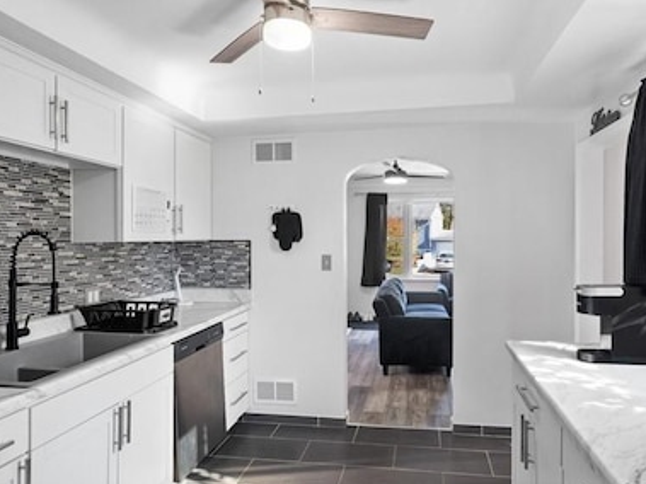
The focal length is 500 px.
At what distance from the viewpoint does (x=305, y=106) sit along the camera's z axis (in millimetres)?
3472

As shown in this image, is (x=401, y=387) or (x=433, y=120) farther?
(x=401, y=387)

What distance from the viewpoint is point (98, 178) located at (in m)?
3.00

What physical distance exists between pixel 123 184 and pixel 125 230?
26 centimetres

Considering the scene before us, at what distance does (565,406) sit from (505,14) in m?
1.76

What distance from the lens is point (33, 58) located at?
2315 mm

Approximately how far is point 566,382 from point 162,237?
259 cm

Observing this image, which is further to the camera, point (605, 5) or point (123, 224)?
point (123, 224)

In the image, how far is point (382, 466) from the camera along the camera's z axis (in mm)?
3179

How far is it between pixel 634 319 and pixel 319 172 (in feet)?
8.24

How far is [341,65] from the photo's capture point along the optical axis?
307 centimetres

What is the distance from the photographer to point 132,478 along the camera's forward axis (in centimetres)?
247

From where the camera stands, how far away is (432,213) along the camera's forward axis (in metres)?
8.36

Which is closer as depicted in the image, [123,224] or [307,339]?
[123,224]

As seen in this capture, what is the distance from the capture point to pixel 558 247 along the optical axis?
3555 mm

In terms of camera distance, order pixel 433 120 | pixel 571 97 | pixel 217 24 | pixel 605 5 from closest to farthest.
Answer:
pixel 605 5 < pixel 217 24 < pixel 571 97 < pixel 433 120

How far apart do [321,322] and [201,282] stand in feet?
3.51

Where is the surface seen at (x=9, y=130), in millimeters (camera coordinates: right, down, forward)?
(-1285, -461, 2175)

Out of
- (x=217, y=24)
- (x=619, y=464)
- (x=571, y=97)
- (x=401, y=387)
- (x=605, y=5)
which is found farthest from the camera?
(x=401, y=387)

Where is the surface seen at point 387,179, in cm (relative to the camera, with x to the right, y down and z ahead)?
(88, -82, 660)

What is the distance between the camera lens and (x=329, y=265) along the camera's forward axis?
3.95 metres

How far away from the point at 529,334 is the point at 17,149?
3.36 meters

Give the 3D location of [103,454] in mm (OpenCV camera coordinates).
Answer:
(-943, 919, 2254)
